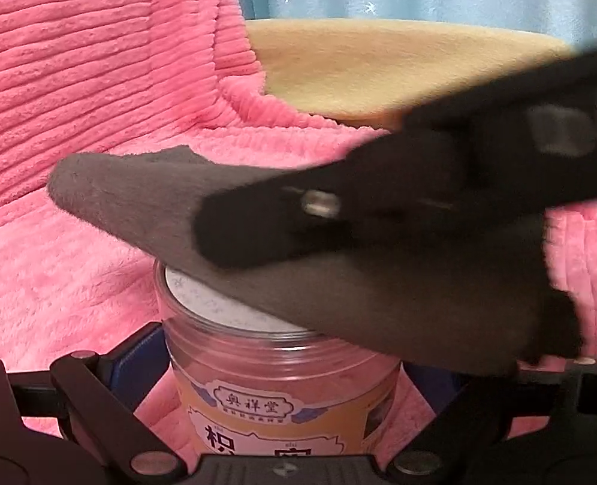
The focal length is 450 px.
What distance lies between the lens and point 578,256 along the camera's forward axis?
0.26m

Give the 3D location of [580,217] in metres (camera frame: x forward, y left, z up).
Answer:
(0.311, -0.230, 0.019)

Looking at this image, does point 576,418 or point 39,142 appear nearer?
point 576,418

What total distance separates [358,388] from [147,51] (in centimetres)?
45.5

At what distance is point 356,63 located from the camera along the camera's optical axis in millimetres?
472

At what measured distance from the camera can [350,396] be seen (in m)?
0.11

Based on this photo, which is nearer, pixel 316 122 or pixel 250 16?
pixel 316 122

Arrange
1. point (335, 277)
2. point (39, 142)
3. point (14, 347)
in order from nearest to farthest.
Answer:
point (335, 277), point (14, 347), point (39, 142)

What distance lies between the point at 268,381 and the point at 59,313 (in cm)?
16.8

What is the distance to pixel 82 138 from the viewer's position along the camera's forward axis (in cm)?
38.1

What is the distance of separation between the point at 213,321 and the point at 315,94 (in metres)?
0.45

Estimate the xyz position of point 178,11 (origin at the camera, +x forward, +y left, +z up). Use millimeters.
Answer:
(446, 136, 262)

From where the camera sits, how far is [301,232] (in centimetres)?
9.4

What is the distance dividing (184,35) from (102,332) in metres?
0.38

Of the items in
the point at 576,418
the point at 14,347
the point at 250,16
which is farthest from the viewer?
the point at 250,16

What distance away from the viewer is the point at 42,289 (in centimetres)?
23.0

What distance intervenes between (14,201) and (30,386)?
0.31 metres

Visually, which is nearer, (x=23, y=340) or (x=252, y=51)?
(x=23, y=340)

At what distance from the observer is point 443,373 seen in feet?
0.34

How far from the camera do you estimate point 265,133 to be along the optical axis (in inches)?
18.25

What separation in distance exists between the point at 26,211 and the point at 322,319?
0.32 meters

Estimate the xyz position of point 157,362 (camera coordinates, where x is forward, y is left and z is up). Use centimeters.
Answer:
(12.1, 4.1, -3.5)

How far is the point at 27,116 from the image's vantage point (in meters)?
0.32
